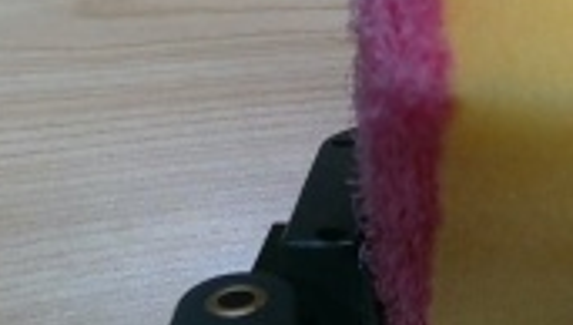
distance from the surface at (346, 105) to the surface at (209, 172) is roughly 3.5 centimeters
The distance from the camera to the surface at (95, 313) is 15.7 centimeters.
Measured in 3D, the distance from the surface at (222, 316) to the surface at (38, 165) is 11.6 centimeters.
In camera coordinates, the surface at (58, 72) has a depth of 19.0 centimeters.
